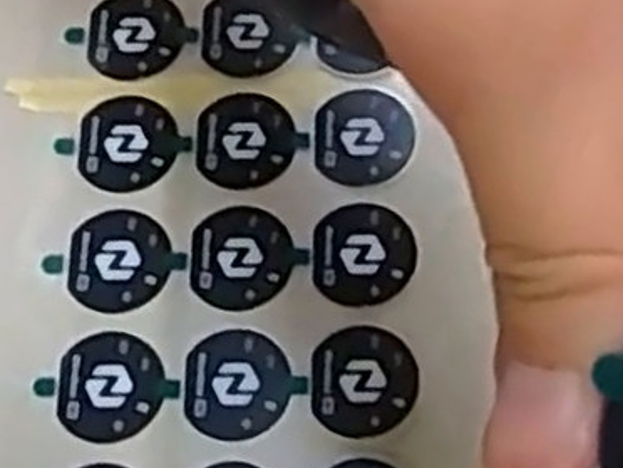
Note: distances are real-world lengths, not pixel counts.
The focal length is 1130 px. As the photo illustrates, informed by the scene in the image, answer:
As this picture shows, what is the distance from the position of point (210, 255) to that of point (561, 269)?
0.534 feet

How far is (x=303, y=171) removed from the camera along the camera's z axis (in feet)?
0.860

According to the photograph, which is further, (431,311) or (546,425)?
(431,311)

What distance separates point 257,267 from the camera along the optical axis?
0.832ft

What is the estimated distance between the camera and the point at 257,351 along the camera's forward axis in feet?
0.806

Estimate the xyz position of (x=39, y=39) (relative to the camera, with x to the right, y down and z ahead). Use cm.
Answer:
(-6.5, -4.6, 28.2)

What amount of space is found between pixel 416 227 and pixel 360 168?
0.064ft

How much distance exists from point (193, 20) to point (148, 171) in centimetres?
4.1

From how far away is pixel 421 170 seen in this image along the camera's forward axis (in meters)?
0.259

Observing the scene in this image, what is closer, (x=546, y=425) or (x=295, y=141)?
(x=546, y=425)

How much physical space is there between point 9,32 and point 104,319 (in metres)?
0.079

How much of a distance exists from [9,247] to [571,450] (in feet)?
0.610

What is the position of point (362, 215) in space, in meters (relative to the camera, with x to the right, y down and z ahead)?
(0.012, -0.004, 0.256)

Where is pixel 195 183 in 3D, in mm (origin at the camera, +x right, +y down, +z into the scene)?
(-27, -11, 263)

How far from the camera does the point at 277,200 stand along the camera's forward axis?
0.259 metres

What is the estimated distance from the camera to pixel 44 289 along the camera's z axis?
0.840 feet

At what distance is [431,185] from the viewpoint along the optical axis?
0.258 meters

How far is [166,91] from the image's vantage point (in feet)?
0.898

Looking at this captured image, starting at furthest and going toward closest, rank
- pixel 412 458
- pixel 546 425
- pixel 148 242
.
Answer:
1. pixel 148 242
2. pixel 412 458
3. pixel 546 425

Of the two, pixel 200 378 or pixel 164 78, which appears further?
pixel 164 78

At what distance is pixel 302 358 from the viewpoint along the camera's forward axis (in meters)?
0.244

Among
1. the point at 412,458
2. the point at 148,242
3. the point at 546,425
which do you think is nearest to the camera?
the point at 546,425
